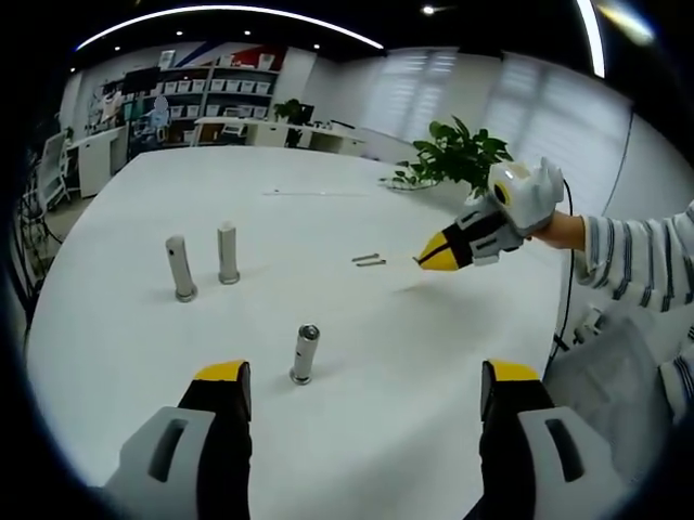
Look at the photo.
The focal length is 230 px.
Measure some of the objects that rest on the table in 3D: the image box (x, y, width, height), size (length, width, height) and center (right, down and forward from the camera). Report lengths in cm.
metal cylinder: [290, 324, 30, 62], [1.5, 1.1, 6.4], [-3.2, 7.1, 15.2] cm

